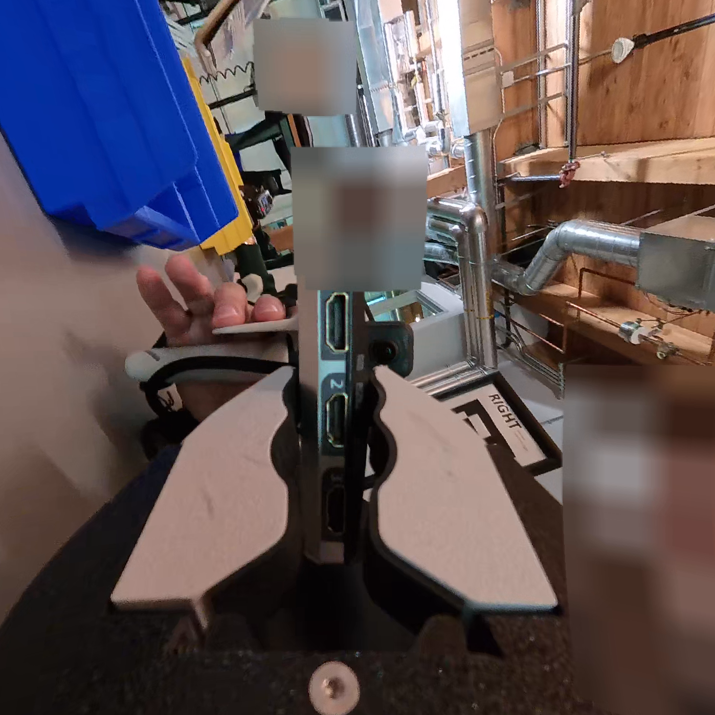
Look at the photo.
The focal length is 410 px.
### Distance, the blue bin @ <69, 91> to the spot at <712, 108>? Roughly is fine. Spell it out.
three thousand four hundred seventy-six millimetres

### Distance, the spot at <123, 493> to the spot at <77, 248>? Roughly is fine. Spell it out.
two hundred seventy-eight millimetres

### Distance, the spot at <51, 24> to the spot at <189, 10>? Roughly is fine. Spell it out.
five thousand eight hundred forty-eight millimetres

